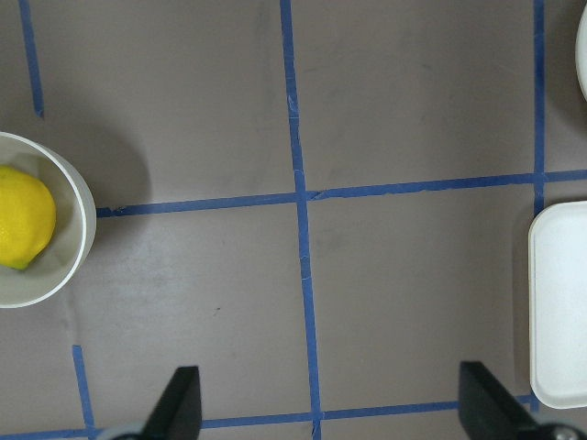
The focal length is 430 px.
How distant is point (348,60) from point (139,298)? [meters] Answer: 0.315 m
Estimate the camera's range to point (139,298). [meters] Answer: 0.440 m
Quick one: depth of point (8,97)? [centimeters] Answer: 40.8 cm
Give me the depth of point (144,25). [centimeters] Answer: 39.8 cm
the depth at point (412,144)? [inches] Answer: 16.4 in
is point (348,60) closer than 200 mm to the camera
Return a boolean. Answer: False
